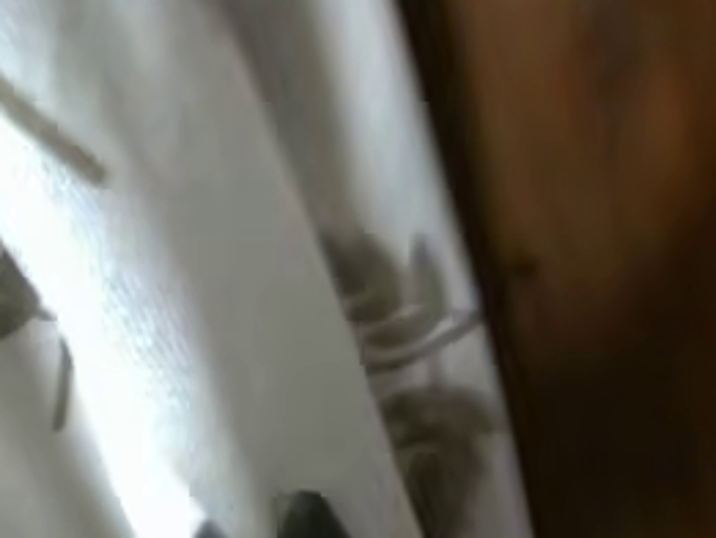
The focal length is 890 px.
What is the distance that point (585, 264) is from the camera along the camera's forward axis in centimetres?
13.0

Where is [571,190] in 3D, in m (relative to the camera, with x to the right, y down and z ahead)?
(0.029, -0.011, 0.127)

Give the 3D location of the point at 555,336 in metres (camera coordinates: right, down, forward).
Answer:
(0.028, 0.010, 0.131)

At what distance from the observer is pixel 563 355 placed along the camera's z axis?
13.2cm

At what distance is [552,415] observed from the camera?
13.4 cm

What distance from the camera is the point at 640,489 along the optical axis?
13.8cm

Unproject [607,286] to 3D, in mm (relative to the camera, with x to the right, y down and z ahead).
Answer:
(35, 2, 131)

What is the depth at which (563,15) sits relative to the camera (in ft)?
0.40

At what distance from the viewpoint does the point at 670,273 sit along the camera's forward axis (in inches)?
5.18

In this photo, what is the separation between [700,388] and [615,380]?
0.51 inches

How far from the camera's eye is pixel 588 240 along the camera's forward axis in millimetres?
129

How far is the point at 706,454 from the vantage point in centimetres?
13.8

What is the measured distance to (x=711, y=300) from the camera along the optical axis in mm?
133
